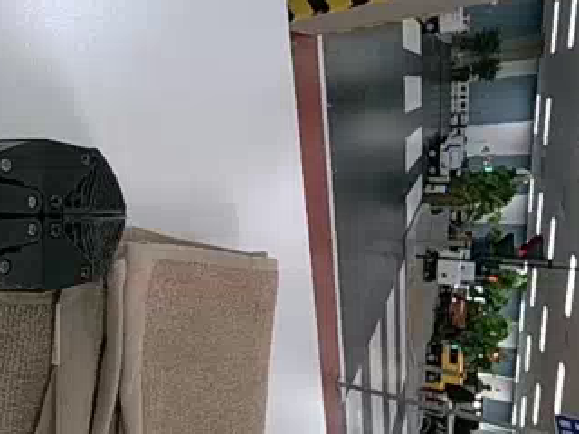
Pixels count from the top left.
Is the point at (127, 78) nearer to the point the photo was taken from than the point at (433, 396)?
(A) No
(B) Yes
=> B
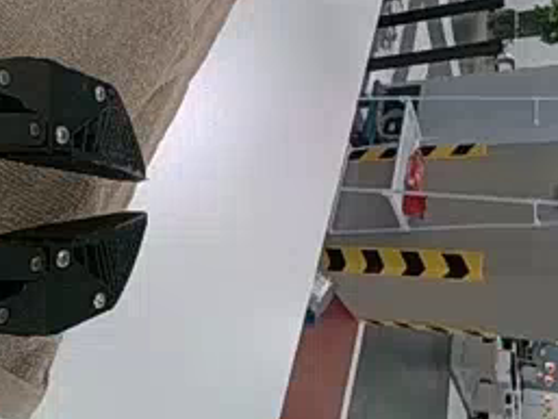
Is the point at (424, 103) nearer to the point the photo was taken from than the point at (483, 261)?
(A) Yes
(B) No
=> B
